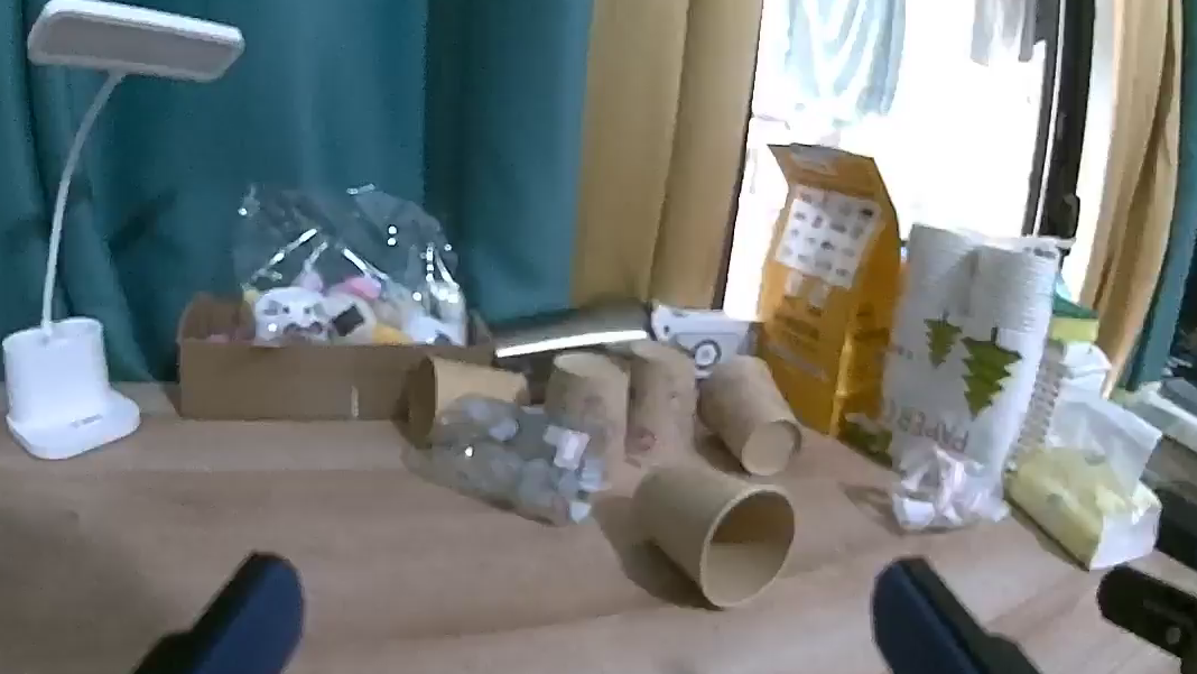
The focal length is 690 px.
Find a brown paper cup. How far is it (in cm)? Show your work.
Location: (745, 407)
Opposite edges: (719, 364), (779, 472)
Size in pixels = sqrt((779 - 719)**2 + (472 - 364)**2) = 124 px
Actual size ~ 10.2 cm
Distance from the camera = focal length * actual size / size in pixels = 690 * 10.2 / 124 = 56.8 cm
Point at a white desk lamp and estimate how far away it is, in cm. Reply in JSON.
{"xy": [67, 407], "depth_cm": 41.6}
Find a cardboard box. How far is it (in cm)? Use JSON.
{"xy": [229, 377], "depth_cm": 48.6}
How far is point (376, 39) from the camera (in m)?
0.546
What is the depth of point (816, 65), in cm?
161.9
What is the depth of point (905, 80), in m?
1.542
